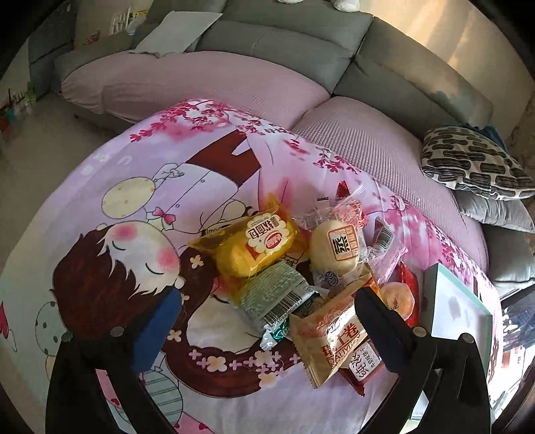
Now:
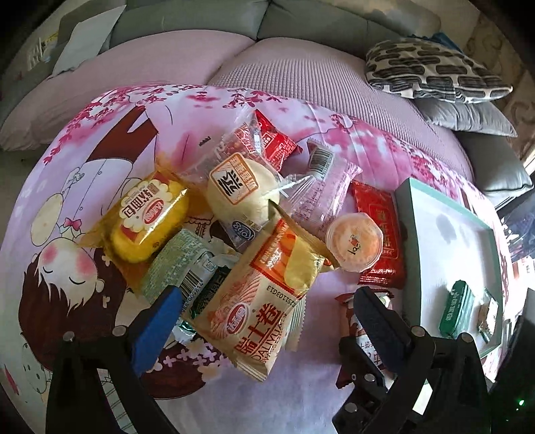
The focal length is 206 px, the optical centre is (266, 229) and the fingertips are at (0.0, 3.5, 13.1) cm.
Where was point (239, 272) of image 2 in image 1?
[344, 297]
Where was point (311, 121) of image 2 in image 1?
[377, 198]
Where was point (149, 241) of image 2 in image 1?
[262, 263]
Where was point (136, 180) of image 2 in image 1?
[240, 204]
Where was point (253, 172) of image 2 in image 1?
[358, 243]
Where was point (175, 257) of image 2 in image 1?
[277, 280]
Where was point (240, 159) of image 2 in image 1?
[353, 231]
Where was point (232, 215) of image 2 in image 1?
[330, 267]
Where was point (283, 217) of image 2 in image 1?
[372, 276]
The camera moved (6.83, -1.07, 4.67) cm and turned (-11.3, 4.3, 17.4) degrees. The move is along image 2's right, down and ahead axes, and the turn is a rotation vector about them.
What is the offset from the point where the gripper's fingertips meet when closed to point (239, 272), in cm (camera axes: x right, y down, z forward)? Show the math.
Match in image 1: (344, 297)
Lens distortion: too large to triangulate
Depth ≈ 10.9 cm
Right of the camera = (x − centre x) × depth ÷ focal length = (239 − 266) × 10.9 ÷ 206 = -1.4 cm
Down from the camera = (y − centre y) × depth ÷ focal length = (272 − 229) × 10.9 ÷ 206 = 2.3 cm
From the fingertips = (right, down, depth) − fingertips = (-1.4, 2.3, 10.9) − (0.0, 3.5, 13.1) = (-1.4, -1.2, -2.2) cm
Would closing now pinch that exact spot? maybe
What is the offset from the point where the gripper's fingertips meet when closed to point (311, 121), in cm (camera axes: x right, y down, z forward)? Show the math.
Match in image 1: (377, 198)
Lens distortion: too large to triangulate
Depth ≈ 25.3 cm
Right of the camera ≈ 6.3 cm
Down from the camera ≈ -15.1 cm
From the fingertips = (right, down, depth) − fingertips = (6.3, -15.1, 25.3) − (0.0, 3.5, 13.1) = (6.3, -18.6, 12.2) cm
Would closing now pinch that exact spot? no
